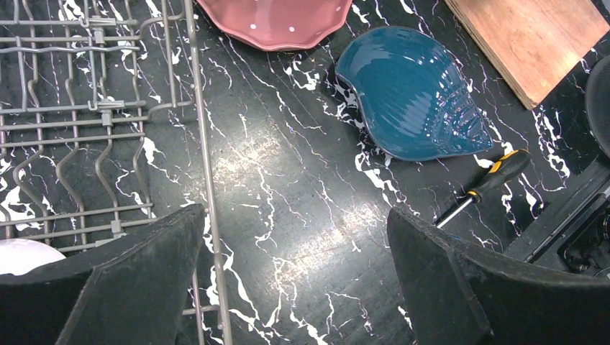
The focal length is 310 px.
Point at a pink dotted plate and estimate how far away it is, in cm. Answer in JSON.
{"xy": [272, 24], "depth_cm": 35.1}
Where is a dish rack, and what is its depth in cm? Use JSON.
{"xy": [73, 118], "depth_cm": 29.1}
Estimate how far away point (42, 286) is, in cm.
5.6
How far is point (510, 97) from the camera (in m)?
0.437
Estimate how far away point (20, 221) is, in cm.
27.3
